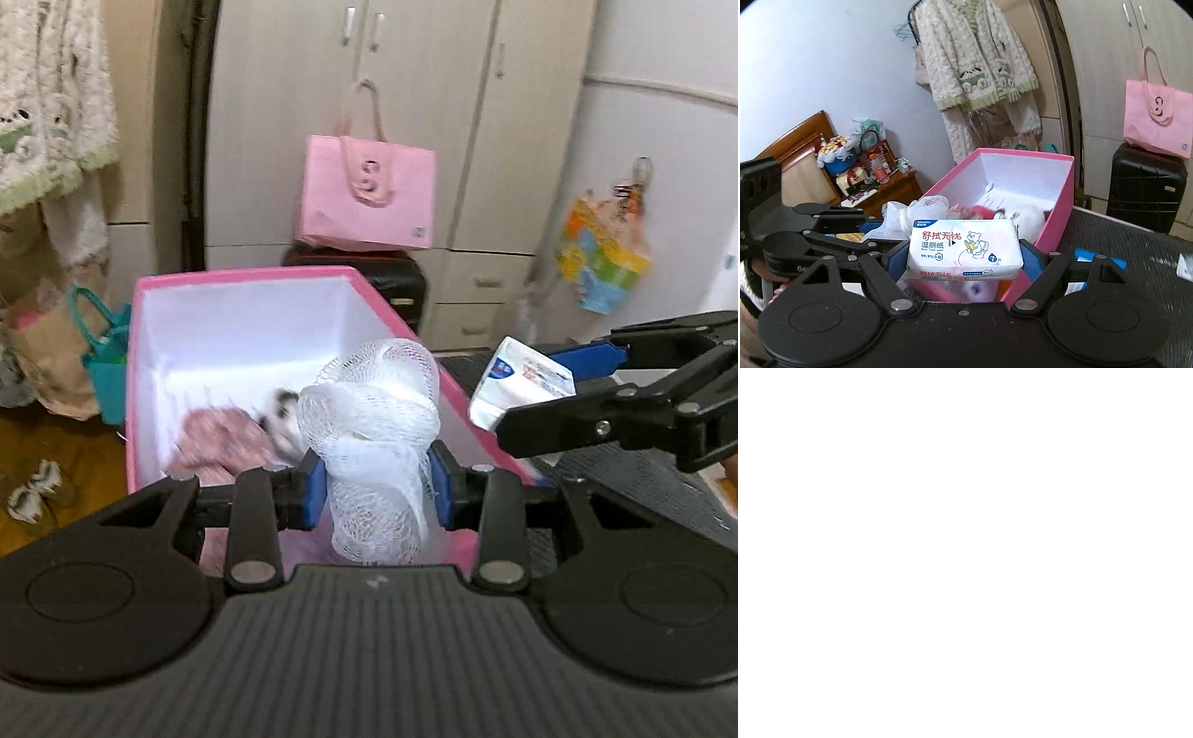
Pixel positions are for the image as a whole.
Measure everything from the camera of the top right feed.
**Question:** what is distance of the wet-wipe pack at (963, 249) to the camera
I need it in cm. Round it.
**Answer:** Roughly 13 cm

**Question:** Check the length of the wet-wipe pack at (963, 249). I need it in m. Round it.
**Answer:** Roughly 0.07 m

